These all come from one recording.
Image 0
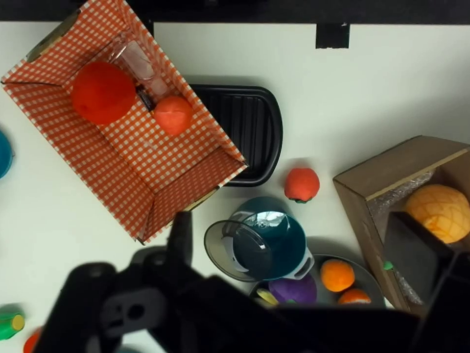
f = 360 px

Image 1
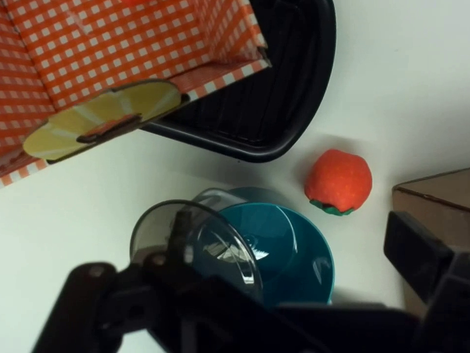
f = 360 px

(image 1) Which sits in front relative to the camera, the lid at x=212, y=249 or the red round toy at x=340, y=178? the lid
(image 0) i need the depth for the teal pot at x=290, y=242 about 22.7 in
